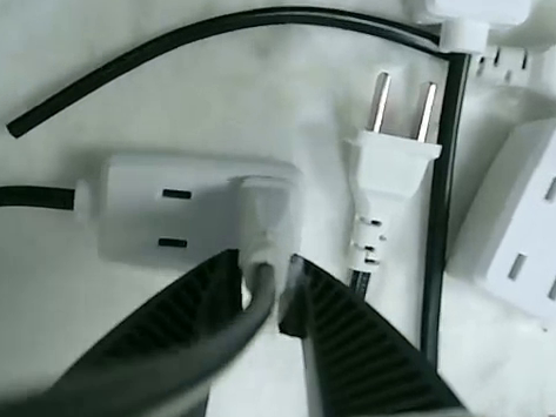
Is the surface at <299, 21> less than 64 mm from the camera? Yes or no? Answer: no
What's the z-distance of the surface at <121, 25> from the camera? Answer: around 118 mm
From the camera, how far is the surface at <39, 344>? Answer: around 132 mm
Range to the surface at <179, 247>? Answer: around 125 mm
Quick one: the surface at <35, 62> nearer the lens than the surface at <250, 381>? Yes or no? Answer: yes
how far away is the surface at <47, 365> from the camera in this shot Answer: around 133 mm
